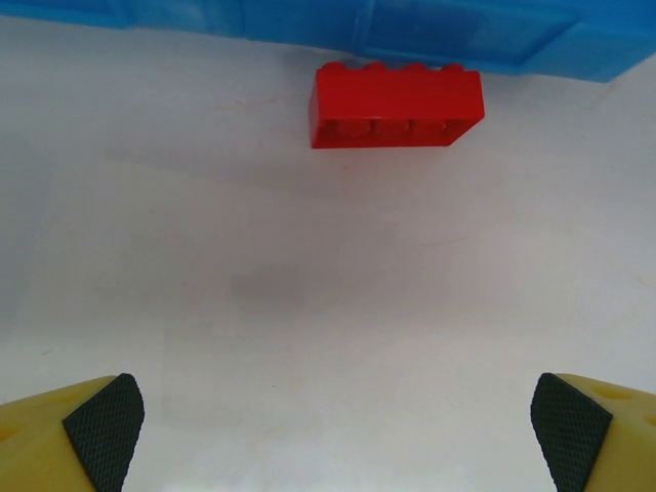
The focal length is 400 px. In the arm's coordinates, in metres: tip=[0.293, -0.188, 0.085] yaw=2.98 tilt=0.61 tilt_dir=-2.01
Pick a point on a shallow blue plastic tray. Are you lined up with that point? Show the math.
Shallow blue plastic tray: at (590, 40)
Where the gripper would land if it went straight down: (302, 355)
Offset right in the image: about 0.096 m
Offset up in the image: about 0.111 m
Image right, in the arm's axes = (cos(yaw), sin(yaw)) = (cos(2.98), sin(2.98)) = (-0.987, 0.161)
Image up, in the arm's axes = (-sin(yaw), cos(yaw)) = (-0.161, -0.987)
Move = offset right * image right + offset up * image up = 0.096 * (-0.987, 0.161) + 0.111 * (-0.161, -0.987) = (-0.113, -0.094) m
Target = tip + move = (0.293, -0.188) + (-0.113, -0.094) = (0.180, -0.282) m
Length of the move = sqrt((-0.113)^2 + (-0.094)^2) = 0.147 m
Lined up (within 0.02 m)? 0.147 >= 0.02, so no
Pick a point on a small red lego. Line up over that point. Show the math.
Small red lego: at (374, 105)
Where the gripper would land if it went straight down: (302, 355)
Offset right in the image: about 0.024 m
Offset up in the image: about 0.092 m
Image right, in the arm's axes = (cos(yaw), sin(yaw)) = (cos(2.98), sin(2.98)) = (-0.987, 0.161)
Image up, in the arm's axes = (-sin(yaw), cos(yaw)) = (-0.161, -0.987)
Move = offset right * image right + offset up * image up = 0.024 * (-0.987, 0.161) + 0.092 * (-0.161, -0.987) = (-0.038, -0.087) m
Target = tip + move = (0.293, -0.188) + (-0.038, -0.087) = (0.255, -0.275) m
Length of the move = sqrt((-0.038)^2 + (-0.087)^2) = 0.095 m
Lined up to begin with (within 0.02 m)? 0.095 >= 0.02, so no
